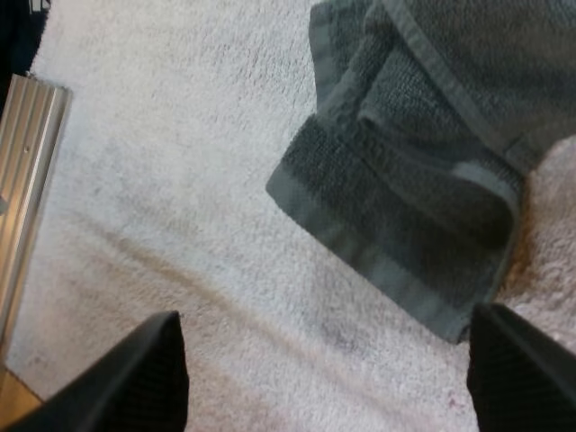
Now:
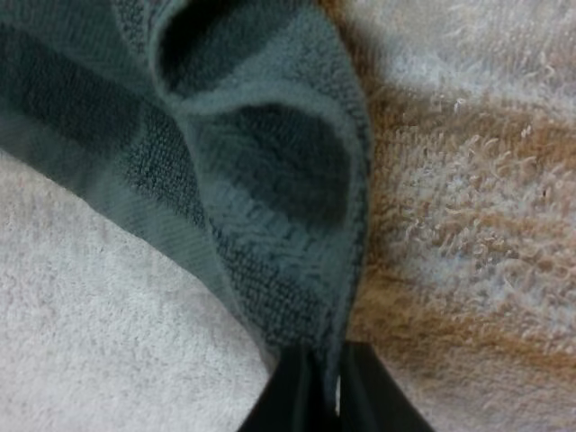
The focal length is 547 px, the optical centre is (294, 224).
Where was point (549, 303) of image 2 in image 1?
out of view
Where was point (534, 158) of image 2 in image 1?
out of view
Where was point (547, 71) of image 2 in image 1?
out of view
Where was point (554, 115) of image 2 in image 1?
out of view
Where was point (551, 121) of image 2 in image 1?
out of view
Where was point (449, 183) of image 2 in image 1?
out of view
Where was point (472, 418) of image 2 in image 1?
out of view
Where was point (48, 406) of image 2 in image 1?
out of view
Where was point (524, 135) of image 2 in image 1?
out of view
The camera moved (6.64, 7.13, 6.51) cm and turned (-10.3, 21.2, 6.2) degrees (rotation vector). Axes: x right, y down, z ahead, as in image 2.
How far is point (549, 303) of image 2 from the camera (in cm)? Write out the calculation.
Match in image 1: out of view, so can't triangulate
Depth by eye ≈ 20.2 cm
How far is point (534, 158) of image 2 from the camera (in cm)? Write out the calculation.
Match in image 1: out of view, so can't triangulate
Depth by eye ≈ 20.1 cm
